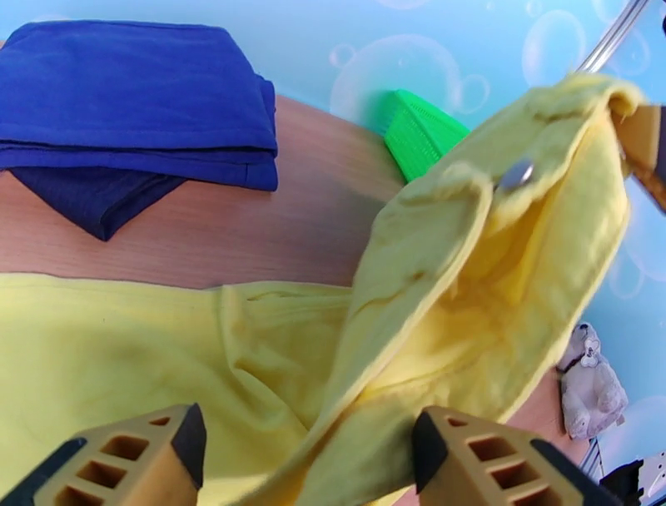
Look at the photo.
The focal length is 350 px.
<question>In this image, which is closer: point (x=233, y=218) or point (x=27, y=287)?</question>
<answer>point (x=27, y=287)</answer>
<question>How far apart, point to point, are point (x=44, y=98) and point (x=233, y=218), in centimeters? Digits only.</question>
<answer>21.7</answer>
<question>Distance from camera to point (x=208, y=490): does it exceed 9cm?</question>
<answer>yep</answer>
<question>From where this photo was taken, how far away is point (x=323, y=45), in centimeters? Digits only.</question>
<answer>50.0</answer>
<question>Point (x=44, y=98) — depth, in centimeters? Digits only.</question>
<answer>20.4</answer>
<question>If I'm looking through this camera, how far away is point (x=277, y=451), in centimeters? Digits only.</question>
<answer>20.4</answer>
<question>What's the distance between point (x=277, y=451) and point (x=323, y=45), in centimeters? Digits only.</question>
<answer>56.3</answer>
